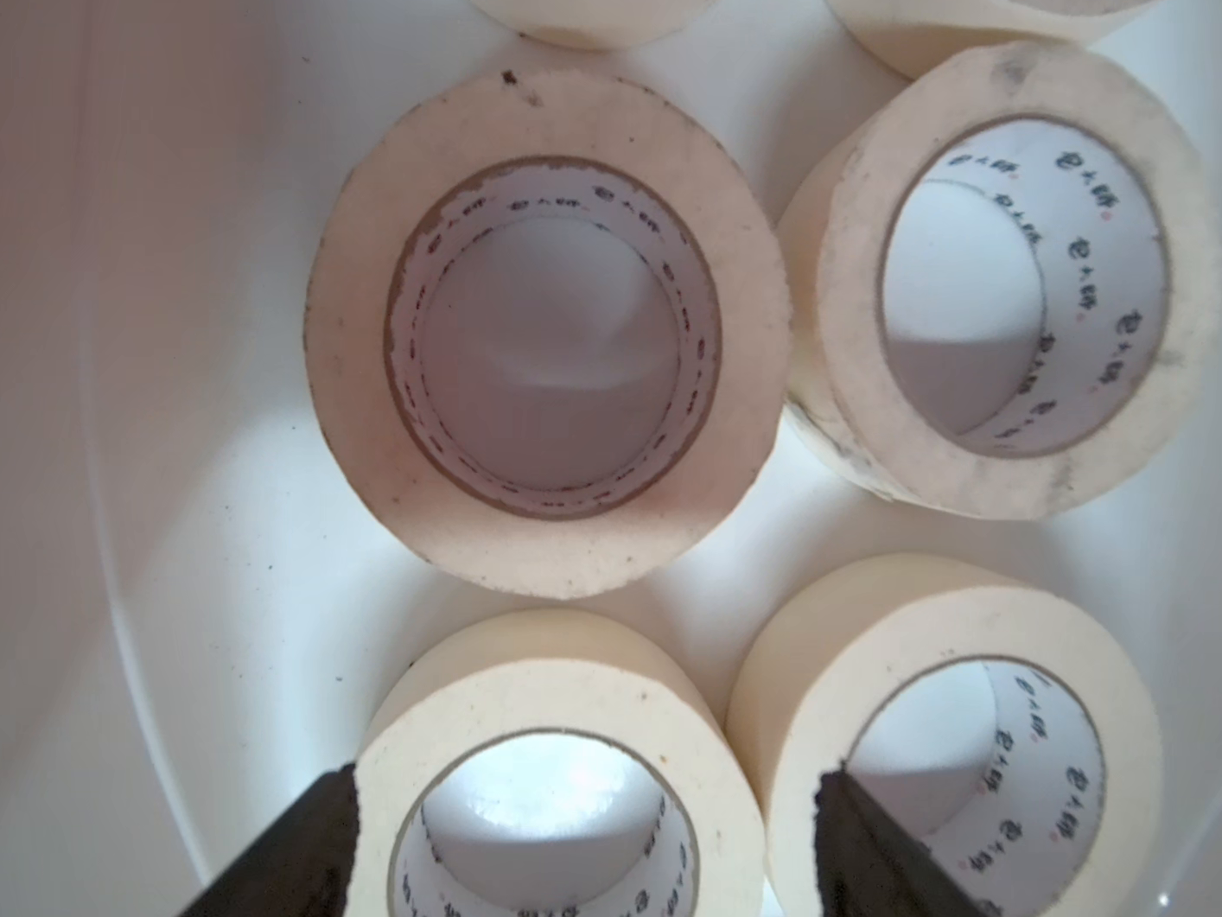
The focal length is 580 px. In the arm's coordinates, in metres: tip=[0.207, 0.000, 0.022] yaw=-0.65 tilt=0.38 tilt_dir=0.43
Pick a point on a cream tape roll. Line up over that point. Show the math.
Cream tape roll: at (1027, 124)
Where the gripper would land: (563, 752)
Offset right in the image ≈ 0.080 m
Offset up in the image ≈ 0.105 m
Image right, in the arm's axes = (cos(yaw), sin(yaw)) = (cos(-0.65), sin(-0.65)) = (0.796, -0.605)
Image up, in the arm's axes = (-sin(yaw), cos(yaw)) = (0.605, 0.796)
Move = offset right × image right + offset up × image up = 0.080 × (0.796, -0.605) + 0.105 × (0.605, 0.796) = (0.127, 0.035) m
Target = tip + move = (0.207, 0.000) + (0.127, 0.035) = (0.334, 0.035) m
Length of the move = √(0.127² + 0.035²) = 0.132 m
Lined up to begin with (within 0.02 m)? 0.132 ≥ 0.02, so no
